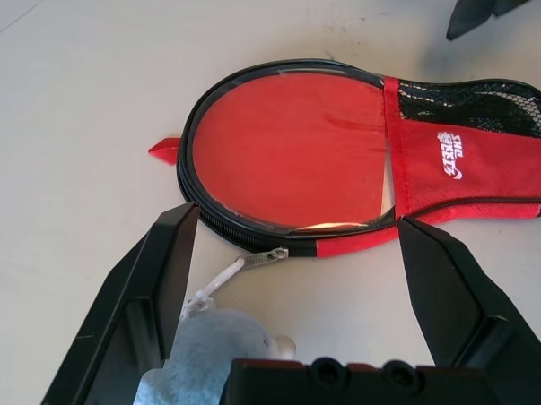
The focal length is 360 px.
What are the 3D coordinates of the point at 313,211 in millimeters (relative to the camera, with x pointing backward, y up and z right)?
(-233, -6, 28)

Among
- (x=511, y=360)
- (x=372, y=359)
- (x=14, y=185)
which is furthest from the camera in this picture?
(x=14, y=185)

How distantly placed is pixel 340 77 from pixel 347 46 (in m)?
0.079

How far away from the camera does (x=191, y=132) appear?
0.869ft

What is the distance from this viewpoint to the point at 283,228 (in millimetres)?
225

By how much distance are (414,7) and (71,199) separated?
382 millimetres

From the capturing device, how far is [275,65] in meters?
0.305

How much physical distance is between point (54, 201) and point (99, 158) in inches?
1.81

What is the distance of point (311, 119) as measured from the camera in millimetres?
276

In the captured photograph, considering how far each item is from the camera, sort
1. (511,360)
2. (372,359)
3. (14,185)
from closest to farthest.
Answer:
(511,360)
(372,359)
(14,185)

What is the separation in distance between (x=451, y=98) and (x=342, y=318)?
19.0 centimetres

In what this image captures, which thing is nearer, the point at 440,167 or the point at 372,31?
the point at 440,167

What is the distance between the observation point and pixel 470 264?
0.091 metres

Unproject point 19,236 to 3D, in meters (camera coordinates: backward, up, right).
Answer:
(-0.245, -0.024, -0.176)

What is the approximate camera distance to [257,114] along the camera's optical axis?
281mm

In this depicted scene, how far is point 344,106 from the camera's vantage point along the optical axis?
28.1cm

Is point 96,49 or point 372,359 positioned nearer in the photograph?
point 372,359

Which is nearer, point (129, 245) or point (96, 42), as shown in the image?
point (129, 245)

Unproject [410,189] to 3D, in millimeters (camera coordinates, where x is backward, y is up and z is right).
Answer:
(-229, 8, 91)

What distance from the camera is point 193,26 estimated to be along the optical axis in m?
0.371

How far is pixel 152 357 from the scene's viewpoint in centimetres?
8.6

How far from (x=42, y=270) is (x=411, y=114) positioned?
0.922 ft

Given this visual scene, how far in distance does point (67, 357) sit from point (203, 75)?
30.0cm
